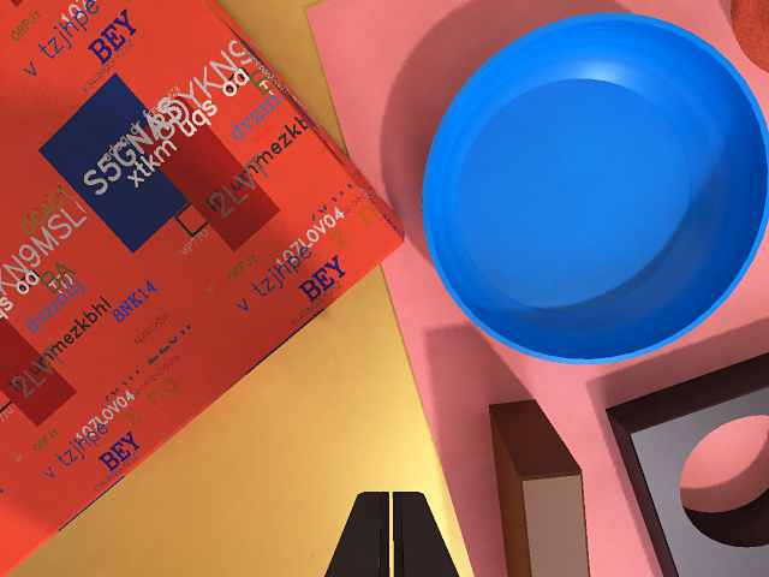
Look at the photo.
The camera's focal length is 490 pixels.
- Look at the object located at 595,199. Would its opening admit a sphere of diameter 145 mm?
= No.
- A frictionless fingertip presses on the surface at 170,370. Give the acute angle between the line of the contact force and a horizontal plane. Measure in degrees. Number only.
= 90
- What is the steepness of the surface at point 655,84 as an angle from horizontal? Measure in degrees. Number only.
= 40
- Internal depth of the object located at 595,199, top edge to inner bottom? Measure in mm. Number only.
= 18
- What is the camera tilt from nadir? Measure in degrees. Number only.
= 11
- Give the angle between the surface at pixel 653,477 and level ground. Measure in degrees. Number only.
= 1
